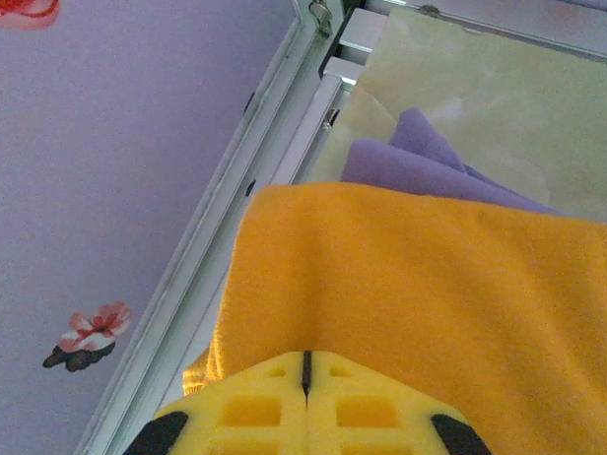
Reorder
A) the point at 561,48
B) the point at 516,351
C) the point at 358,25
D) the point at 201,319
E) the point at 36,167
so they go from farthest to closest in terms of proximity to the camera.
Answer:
1. the point at 201,319
2. the point at 358,25
3. the point at 561,48
4. the point at 36,167
5. the point at 516,351

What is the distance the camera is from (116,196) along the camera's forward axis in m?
0.163

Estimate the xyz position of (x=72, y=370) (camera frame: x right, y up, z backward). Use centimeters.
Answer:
(-11.2, -6.9, -18.6)

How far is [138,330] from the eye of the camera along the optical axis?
0.214 metres

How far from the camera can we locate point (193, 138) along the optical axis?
0.628 ft

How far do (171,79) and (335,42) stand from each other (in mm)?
88

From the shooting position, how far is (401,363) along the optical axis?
0.096 meters

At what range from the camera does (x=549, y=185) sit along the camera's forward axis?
5.82 inches

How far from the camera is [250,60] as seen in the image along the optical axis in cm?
20.5

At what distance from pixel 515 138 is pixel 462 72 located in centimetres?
3.8

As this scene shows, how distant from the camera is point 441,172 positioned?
0.430 feet

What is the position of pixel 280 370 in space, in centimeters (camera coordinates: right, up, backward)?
(-0.5, -3.0, -8.1)

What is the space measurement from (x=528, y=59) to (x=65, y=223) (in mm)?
199

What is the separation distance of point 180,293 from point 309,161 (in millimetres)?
104

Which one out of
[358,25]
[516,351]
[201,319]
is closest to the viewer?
[516,351]

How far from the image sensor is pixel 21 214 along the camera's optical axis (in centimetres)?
12.9

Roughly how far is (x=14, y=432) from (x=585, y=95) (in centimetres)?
28.1

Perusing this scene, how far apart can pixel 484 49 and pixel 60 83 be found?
16.6 centimetres

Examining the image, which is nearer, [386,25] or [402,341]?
[402,341]

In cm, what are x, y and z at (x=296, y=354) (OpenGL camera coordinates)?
(-0.2, -2.9, -8.8)

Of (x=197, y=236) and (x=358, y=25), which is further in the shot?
(x=197, y=236)

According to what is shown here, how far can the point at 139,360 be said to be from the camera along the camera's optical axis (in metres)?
0.213

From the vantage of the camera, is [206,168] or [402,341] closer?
[402,341]
